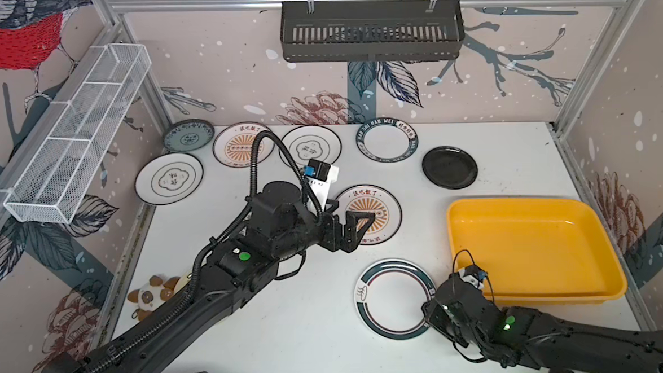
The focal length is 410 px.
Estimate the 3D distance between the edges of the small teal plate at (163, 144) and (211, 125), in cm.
14.6
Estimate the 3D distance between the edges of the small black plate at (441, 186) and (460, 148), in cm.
12.8
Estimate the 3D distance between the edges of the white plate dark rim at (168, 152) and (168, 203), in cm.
16.2
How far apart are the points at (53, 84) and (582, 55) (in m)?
1.232
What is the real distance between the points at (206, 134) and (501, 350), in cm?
95.3
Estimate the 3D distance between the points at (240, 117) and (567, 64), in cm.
93.4
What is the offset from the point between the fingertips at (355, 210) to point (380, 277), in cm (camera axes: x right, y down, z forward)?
6.0, 16.9, 15.8
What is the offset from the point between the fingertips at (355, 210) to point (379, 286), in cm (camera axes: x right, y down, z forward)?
5.6, 18.4, 14.4
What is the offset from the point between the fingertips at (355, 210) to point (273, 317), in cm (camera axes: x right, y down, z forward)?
-17.4, 24.4, 11.8
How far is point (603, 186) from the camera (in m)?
1.070
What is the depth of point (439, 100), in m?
1.206
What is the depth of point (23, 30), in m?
0.732
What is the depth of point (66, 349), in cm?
82.1
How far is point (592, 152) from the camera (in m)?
1.119
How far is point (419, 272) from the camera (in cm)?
91.2
